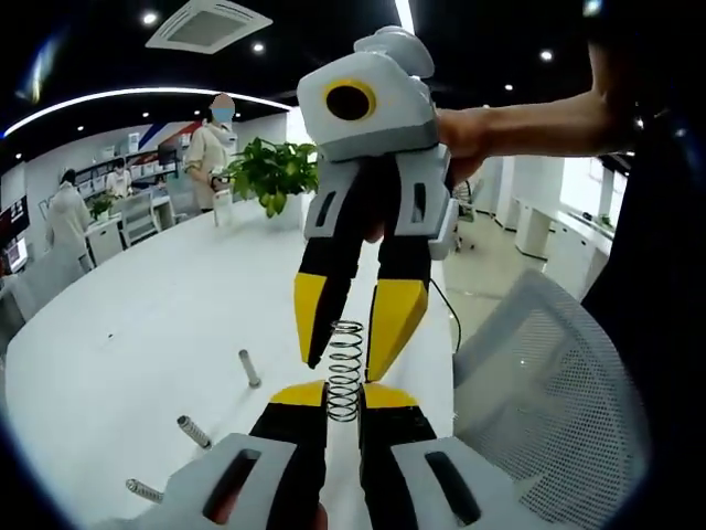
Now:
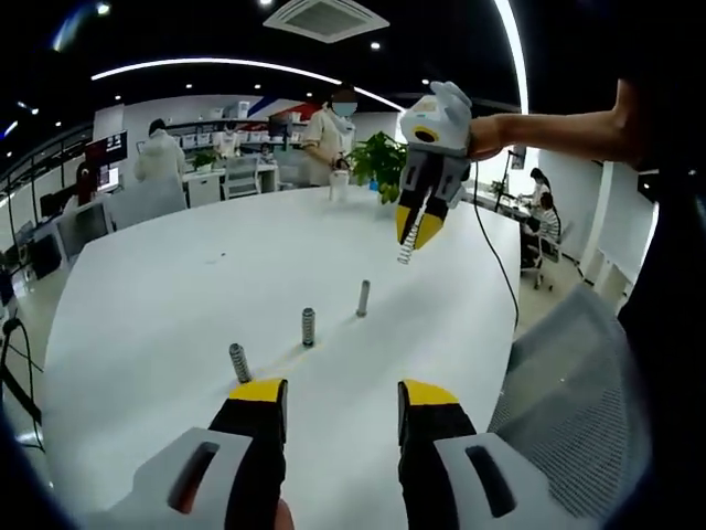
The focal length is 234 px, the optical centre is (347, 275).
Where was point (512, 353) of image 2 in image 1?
[456, 366]
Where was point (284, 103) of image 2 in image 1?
[172, 126]
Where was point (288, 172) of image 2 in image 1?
[184, 201]
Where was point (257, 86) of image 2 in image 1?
[145, 114]
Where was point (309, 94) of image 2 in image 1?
[197, 112]
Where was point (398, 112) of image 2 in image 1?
[286, 111]
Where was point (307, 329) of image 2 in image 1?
[194, 433]
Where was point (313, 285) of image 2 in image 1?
[199, 354]
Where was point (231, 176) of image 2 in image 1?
[128, 219]
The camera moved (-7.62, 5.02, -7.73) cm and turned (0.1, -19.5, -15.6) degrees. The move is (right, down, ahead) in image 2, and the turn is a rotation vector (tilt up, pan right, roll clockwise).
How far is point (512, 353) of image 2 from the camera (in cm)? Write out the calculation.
Same point in image 1: (456, 366)
Lens distortion: too large to triangulate
Estimated depth ≈ 31.0 cm
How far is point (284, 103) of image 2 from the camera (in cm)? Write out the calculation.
Same point in image 1: (172, 126)
Lens distortion: too large to triangulate
Estimated depth ≈ 469.1 cm
